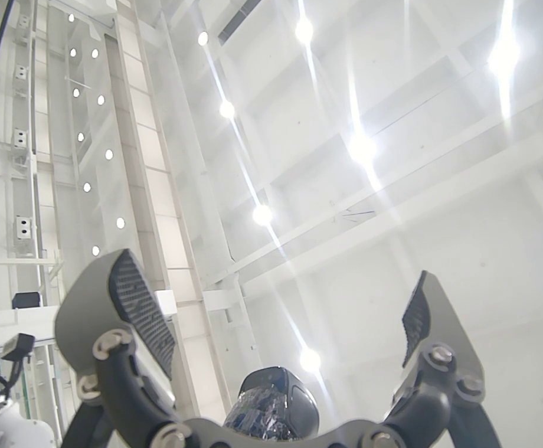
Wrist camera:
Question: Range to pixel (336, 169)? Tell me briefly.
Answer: The scene depth at pixel (336, 169) is 4.61 m.

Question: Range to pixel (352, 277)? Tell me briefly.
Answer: The scene depth at pixel (352, 277) is 4.34 m.

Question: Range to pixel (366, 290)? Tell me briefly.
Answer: The scene depth at pixel (366, 290) is 4.20 m.

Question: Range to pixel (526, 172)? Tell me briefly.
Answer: The scene depth at pixel (526, 172) is 3.44 m.

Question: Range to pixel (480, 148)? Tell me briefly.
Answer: The scene depth at pixel (480, 148) is 3.81 m.

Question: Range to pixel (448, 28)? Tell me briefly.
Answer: The scene depth at pixel (448, 28) is 3.86 m.

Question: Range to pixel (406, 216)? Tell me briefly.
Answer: Pixel (406, 216) is at a depth of 4.20 m.

